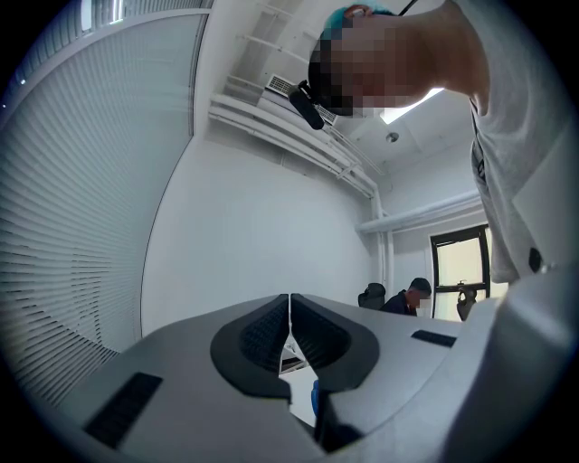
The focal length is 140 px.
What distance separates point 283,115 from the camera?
4.113ft

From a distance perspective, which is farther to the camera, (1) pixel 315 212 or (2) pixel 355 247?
(2) pixel 355 247

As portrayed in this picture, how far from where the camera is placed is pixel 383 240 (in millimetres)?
2157

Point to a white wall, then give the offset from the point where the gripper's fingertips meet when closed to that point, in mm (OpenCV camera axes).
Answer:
(254,227), offset (-392, -89, 1334)

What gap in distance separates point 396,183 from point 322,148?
1632 mm

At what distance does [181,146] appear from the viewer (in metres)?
0.88

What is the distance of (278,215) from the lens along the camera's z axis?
5.344 ft

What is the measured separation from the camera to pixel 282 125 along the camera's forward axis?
131.5cm

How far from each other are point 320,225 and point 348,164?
3.337ft

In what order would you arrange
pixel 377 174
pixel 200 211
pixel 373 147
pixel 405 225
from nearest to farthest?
1. pixel 200 211
2. pixel 405 225
3. pixel 373 147
4. pixel 377 174

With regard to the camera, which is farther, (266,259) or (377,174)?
(377,174)

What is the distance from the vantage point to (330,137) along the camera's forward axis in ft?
4.95

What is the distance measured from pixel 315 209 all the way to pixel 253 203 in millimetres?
904

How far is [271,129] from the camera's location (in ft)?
4.51

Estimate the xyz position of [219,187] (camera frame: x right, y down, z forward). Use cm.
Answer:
(-76.3, -46.5, 133.8)

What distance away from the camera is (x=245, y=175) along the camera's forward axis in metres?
1.53

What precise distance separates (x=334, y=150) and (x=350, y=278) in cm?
193.6

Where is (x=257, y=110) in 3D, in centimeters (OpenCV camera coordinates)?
(-34.6, -126.8, 114.4)

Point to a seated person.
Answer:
(412, 297)
